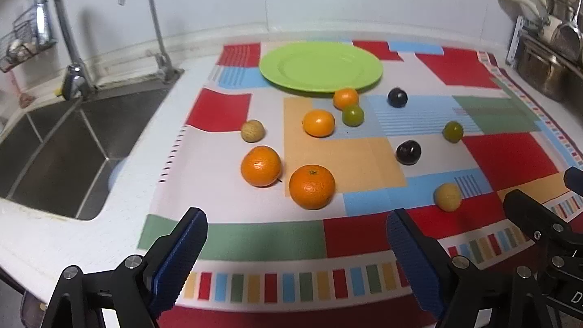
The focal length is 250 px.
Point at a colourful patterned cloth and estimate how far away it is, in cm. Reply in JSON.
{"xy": [503, 148], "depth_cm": 27.0}
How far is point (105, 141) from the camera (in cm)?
53.3
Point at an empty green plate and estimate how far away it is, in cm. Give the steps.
Position in the image: (320, 66)
Edge pixels: (258, 67), (383, 67)
Apparent span = 383 - 258 = 125 px
Real span ≈ 21.5 cm
Distance from the camera = focal length × real span / apparent span = 250 × 21.5 / 125 = 43.0 cm
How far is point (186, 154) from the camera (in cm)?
26.9
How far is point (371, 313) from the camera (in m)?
0.146
